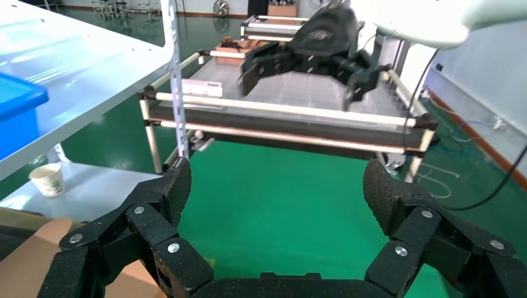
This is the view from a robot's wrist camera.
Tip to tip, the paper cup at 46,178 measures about 93 millimeters.
